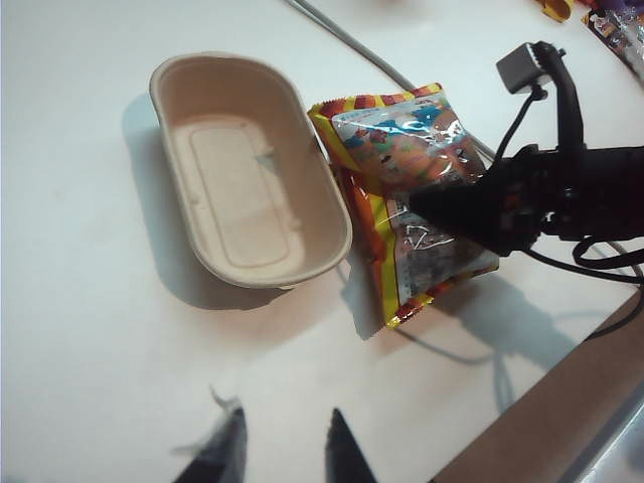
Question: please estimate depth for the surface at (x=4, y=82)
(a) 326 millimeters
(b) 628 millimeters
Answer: (a) 326 millimeters

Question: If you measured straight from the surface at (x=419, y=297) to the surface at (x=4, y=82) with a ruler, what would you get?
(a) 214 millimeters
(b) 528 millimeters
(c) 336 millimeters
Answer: (c) 336 millimeters

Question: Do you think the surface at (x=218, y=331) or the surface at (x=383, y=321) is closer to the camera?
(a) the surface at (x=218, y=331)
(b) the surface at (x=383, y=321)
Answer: (a) the surface at (x=218, y=331)

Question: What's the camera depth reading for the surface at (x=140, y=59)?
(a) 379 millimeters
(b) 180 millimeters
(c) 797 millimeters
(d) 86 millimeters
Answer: (a) 379 millimeters

